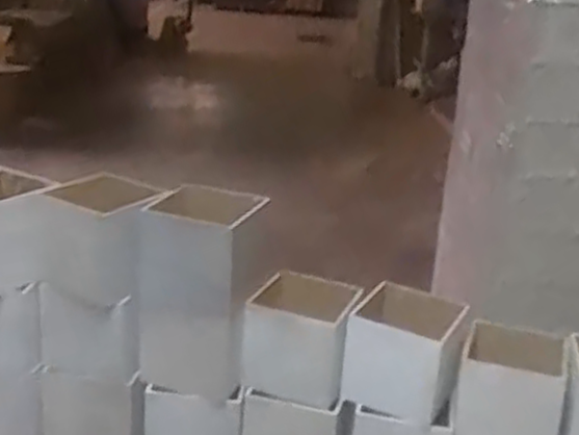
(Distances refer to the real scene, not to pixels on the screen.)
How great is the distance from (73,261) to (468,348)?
451mm

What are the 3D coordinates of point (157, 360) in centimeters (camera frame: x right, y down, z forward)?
(-15.3, 16.5, 93.2)

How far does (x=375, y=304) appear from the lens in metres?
0.987

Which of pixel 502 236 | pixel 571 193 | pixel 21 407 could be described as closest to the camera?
pixel 21 407

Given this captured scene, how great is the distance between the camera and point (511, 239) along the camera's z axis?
174.3cm

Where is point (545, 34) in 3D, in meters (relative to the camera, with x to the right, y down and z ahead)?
(0.485, -0.346, 1.542)

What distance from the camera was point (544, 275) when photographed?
166.9 cm

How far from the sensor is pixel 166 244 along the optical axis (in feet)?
2.775

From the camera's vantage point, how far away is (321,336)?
910 millimetres

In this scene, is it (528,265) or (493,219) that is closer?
(528,265)

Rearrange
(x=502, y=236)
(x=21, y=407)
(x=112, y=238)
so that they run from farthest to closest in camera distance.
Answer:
(x=502, y=236), (x=21, y=407), (x=112, y=238)

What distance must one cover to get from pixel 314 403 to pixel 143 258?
0.259 m

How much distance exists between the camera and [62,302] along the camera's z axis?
35.78 inches

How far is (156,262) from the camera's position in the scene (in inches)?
33.99

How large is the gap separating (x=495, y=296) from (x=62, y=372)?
1.097 meters

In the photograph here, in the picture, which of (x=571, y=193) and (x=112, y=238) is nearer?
(x=112, y=238)

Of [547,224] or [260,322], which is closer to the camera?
[260,322]

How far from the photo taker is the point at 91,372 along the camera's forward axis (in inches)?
37.36

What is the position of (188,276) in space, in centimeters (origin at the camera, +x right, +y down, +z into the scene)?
(-10.9, 6.3, 86.9)

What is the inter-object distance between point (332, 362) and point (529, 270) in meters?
0.888

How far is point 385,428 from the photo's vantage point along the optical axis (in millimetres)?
921

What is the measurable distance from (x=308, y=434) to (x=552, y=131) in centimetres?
94.1

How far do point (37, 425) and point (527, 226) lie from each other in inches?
43.08
